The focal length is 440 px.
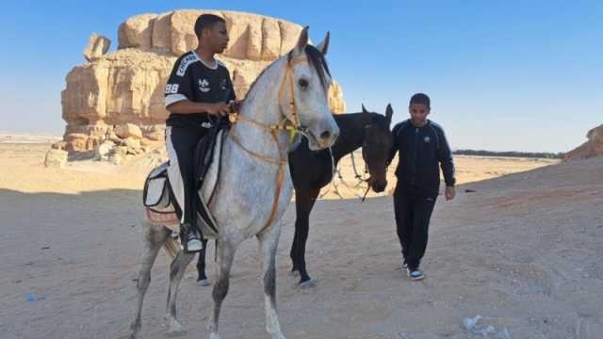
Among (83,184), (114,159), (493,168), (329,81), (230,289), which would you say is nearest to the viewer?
(329,81)

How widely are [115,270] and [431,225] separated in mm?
5959

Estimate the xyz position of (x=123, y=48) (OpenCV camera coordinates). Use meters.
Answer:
(-18.97, -12.93, 46.56)

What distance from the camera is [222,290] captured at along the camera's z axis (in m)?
3.42

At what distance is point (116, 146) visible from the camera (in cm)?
2792

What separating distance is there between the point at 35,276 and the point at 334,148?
5001 millimetres

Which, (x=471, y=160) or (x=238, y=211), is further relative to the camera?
(x=471, y=160)

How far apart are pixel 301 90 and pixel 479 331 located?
251cm

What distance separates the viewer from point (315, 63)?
9.84 feet

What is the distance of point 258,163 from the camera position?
3279 mm

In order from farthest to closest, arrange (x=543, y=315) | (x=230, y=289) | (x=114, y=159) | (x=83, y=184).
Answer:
(x=114, y=159)
(x=83, y=184)
(x=230, y=289)
(x=543, y=315)

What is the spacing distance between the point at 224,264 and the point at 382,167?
227 centimetres

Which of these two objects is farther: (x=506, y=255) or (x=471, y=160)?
(x=471, y=160)

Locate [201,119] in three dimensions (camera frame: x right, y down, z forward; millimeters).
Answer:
(-852, -428, 3701)

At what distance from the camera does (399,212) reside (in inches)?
212

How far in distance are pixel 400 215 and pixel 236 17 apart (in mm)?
45228

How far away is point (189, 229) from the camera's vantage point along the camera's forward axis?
3.39m

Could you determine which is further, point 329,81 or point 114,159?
point 114,159

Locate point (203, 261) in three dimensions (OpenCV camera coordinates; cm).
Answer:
(-135, 126, 598)

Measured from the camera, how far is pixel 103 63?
4159 centimetres

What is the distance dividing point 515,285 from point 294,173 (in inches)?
110

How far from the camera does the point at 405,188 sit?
17.2 ft

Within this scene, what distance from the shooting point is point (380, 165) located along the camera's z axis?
16.0 feet
